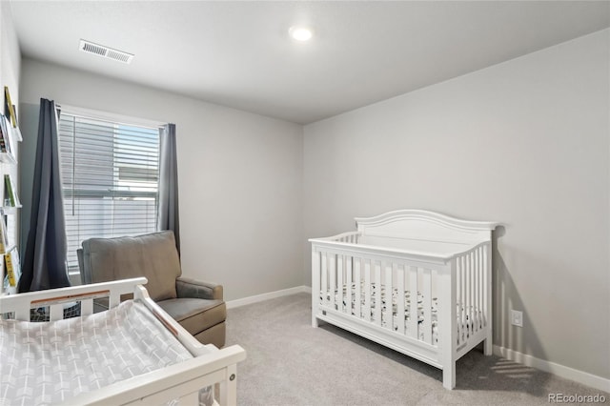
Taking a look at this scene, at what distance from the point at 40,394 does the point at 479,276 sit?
2.61 metres

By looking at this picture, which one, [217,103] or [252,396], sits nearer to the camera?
[252,396]

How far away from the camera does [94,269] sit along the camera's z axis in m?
2.30

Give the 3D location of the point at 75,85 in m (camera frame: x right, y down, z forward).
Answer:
(-1.94, -1.00, 2.62)

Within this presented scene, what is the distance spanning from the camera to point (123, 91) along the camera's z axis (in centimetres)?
286

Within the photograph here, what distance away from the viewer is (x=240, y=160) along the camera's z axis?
367 cm

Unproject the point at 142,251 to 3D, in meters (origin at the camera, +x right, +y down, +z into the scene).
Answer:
(-1.35, 0.40, 2.57)

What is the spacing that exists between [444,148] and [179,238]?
8.70 feet

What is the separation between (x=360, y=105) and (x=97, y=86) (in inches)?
101

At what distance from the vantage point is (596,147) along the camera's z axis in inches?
80.2

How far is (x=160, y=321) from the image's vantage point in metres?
1.35

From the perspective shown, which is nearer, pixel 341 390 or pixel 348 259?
pixel 341 390

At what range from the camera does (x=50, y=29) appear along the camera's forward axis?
6.57 ft

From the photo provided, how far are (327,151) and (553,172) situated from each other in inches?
92.1

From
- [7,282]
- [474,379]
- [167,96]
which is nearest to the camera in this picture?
[7,282]

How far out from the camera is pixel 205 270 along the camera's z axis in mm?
3369

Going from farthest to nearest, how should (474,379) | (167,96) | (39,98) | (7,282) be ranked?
(167,96), (39,98), (474,379), (7,282)

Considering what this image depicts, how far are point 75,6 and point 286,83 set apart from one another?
1572 mm

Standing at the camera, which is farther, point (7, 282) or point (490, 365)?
point (490, 365)

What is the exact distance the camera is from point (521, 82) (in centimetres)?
235

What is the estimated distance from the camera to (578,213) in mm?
2104

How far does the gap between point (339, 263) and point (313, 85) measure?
5.45ft

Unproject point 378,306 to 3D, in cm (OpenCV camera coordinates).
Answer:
(57, 80, 240)
